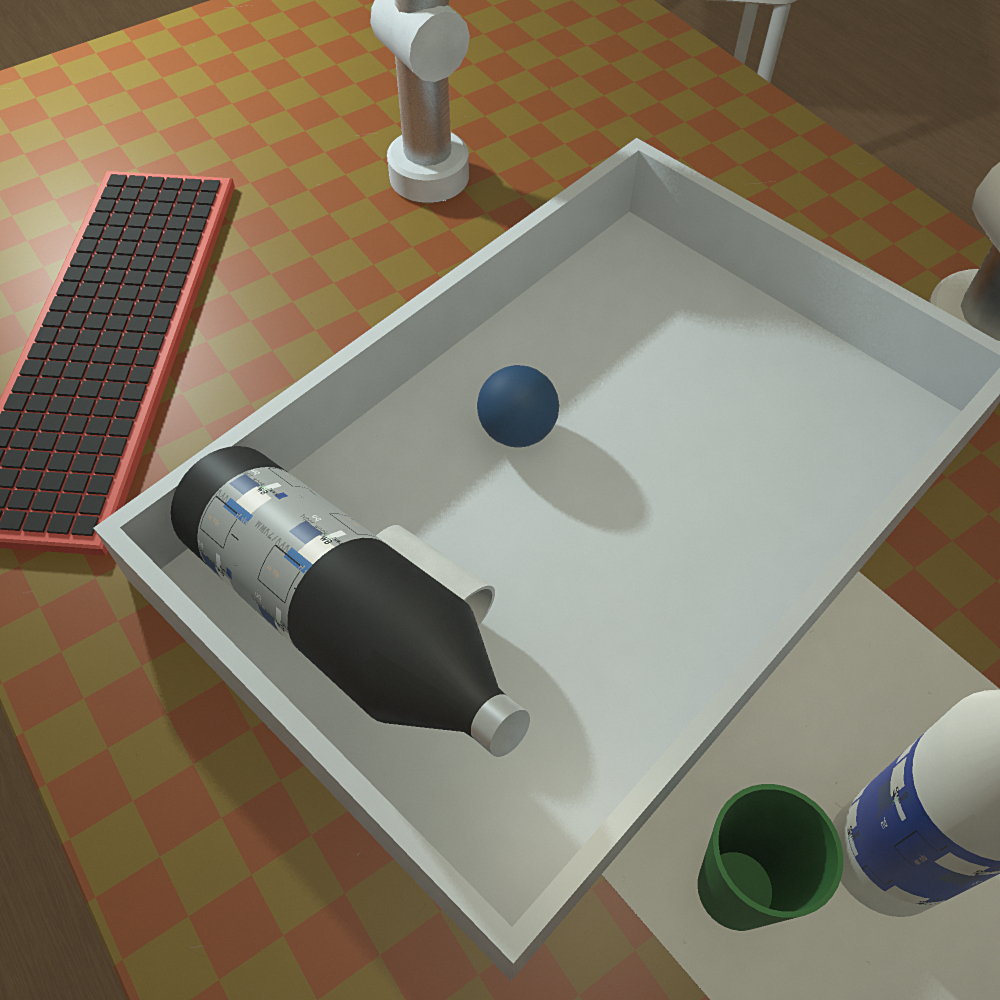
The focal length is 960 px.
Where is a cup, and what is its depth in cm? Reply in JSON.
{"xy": [769, 859], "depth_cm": 60.3}
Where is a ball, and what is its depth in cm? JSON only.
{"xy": [518, 406], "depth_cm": 74.7}
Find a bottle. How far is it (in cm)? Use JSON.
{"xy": [344, 598], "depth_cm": 56.5}
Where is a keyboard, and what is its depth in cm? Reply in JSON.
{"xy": [102, 357], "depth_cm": 83.1}
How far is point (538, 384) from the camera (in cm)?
75.5
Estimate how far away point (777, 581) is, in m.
0.731
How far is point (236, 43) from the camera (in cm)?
111.9
